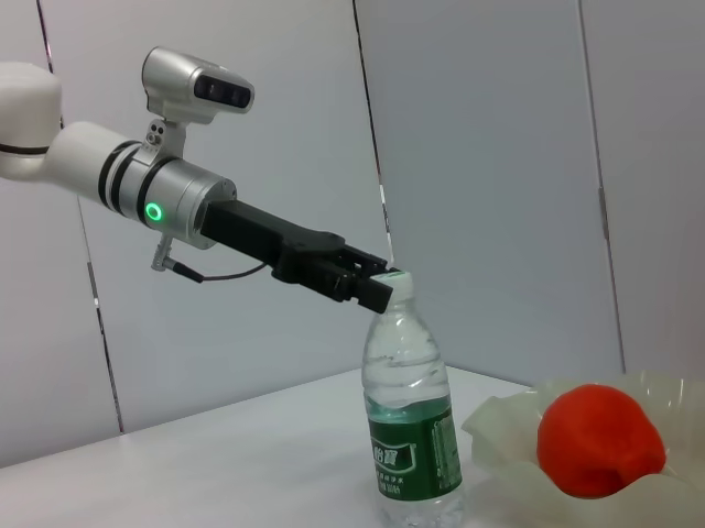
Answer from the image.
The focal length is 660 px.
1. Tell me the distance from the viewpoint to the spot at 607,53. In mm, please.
579
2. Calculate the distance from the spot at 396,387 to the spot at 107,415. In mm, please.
502
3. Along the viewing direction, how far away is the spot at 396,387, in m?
0.441
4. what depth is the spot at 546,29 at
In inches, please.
25.1
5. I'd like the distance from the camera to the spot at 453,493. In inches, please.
17.8
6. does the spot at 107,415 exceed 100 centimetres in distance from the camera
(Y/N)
N
